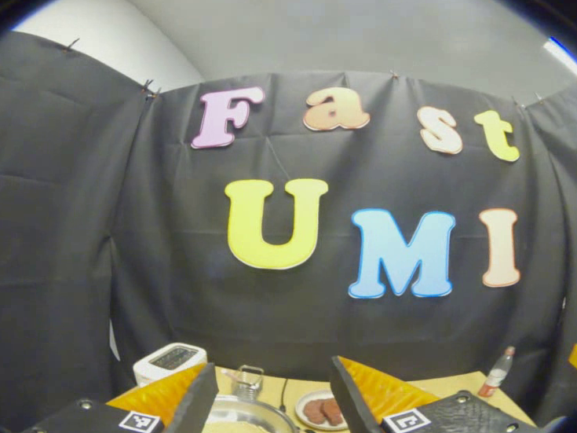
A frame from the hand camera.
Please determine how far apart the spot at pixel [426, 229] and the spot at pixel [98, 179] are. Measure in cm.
118.8 cm
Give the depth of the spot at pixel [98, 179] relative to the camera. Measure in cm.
74.7 cm
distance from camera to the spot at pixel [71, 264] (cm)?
59.5 cm
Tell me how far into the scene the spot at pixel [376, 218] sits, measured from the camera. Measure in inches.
29.6 in
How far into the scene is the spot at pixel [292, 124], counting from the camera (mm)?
816 mm
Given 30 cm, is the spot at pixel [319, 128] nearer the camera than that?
no
